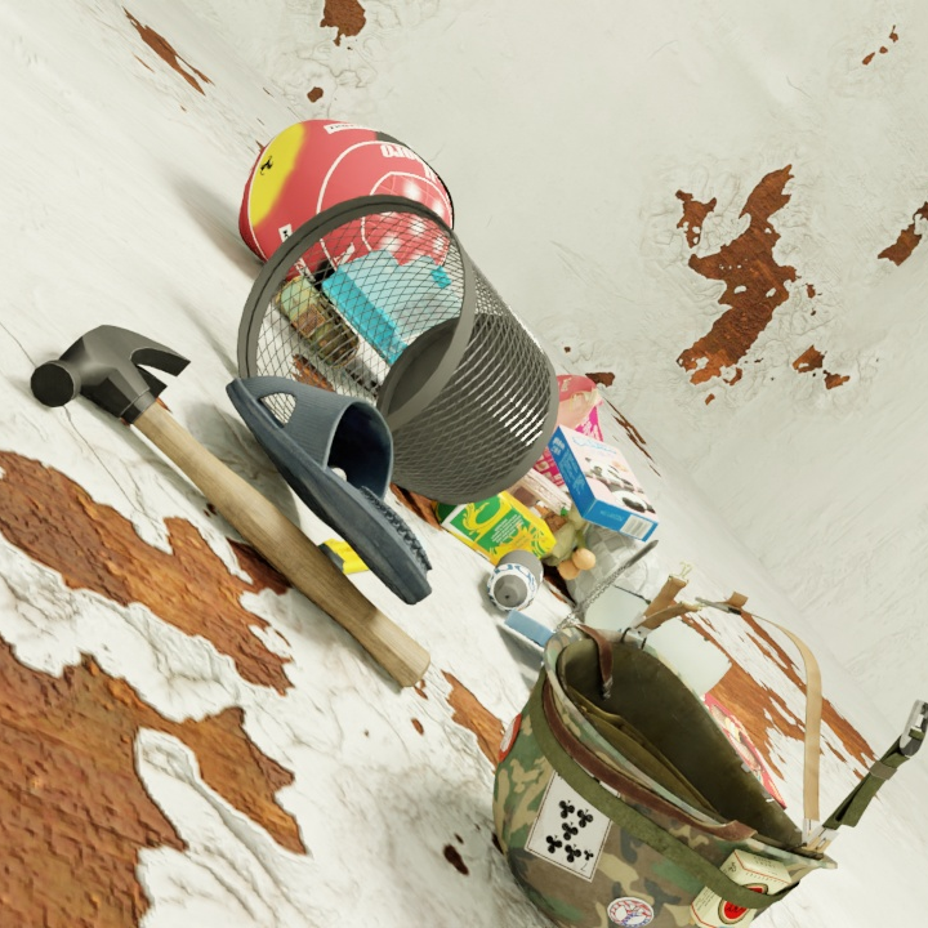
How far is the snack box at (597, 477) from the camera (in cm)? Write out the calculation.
Opposite edges: (570, 428), (632, 538)
Actual span ≈ 14.1 cm
Apparent span = √((632 − 570)² + (538 − 428)²) = 126 px
Focal length ≈ 1180 px
Distance from the camera = focal length × actual span / apparent span = 1180 × 14.1 / 126 = 132.0 cm
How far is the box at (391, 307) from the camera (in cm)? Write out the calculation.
Opposite edges: (358, 334), (455, 265)
Actual span ≈ 12.9 cm
Apparent span = √((455 − 358)² + (334 − 265)²) = 119 px
Distance from the camera = focal length × actual span / apparent span = 1180 × 12.9 / 119 = 127.9 cm
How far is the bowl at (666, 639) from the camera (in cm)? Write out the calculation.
Opposite edges: (596, 599), (721, 680)
Actual span ≈ 14.8 cm
Apparent span = √((721 − 596)² + (680 − 599)²) = 149 px
Distance from the camera = focal length × actual span / apparent span = 1180 × 14.8 / 149 = 117.2 cm
